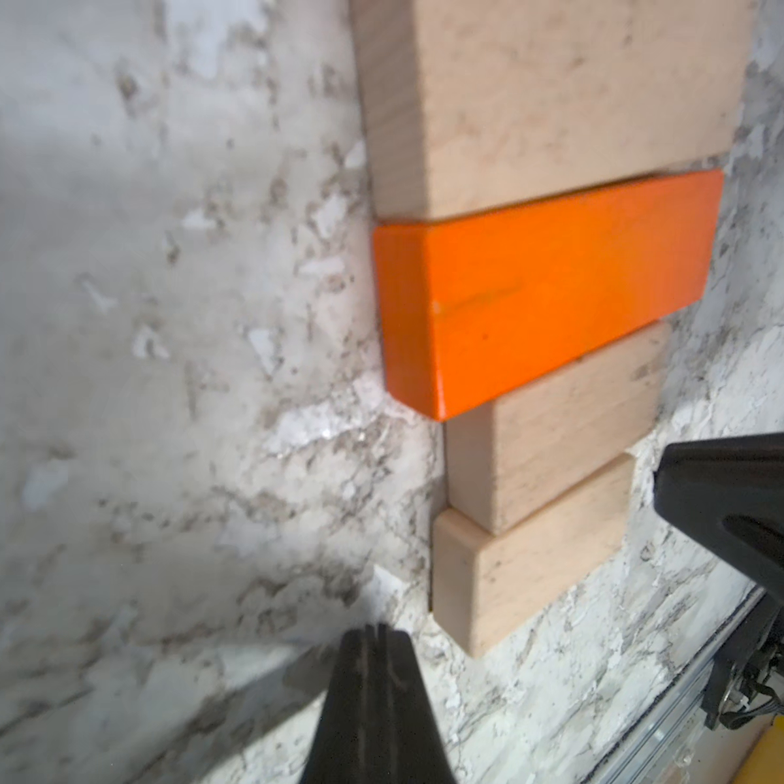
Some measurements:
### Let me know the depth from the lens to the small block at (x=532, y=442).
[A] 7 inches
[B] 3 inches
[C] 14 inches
B

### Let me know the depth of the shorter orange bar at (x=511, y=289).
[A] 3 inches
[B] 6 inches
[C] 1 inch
A

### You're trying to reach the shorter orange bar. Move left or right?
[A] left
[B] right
B

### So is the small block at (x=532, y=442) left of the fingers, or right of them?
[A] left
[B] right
B

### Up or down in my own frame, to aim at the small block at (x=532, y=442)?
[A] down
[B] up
B

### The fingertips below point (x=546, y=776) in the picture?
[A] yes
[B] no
B

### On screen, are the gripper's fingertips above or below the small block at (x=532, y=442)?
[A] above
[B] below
B

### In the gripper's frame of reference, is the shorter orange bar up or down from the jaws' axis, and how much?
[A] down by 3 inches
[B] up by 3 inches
B

